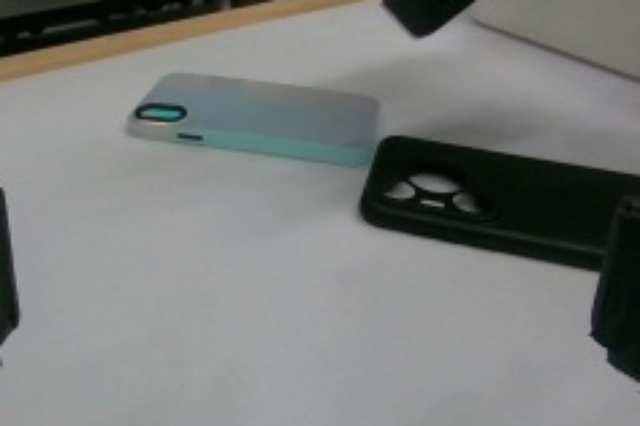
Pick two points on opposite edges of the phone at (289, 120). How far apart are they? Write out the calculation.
True size ~ 14.2 cm
Opposite edges: (142, 101), (376, 132)
Size in the image = sqrt((376 - 142)**2 + (132 - 101)**2) = 236 px
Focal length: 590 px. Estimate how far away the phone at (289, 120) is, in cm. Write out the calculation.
Depth = focal length * true size / size in the image = 590 * 14.2 / 236 = 35.5 cm
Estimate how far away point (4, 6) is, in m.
1.645
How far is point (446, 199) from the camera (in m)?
0.279
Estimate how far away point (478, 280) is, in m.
0.249
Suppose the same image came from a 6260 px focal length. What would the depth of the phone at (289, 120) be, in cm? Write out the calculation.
Depth = focal length * true size / size in the image = 6260 * 14.2 / 236 = 376.7 cm
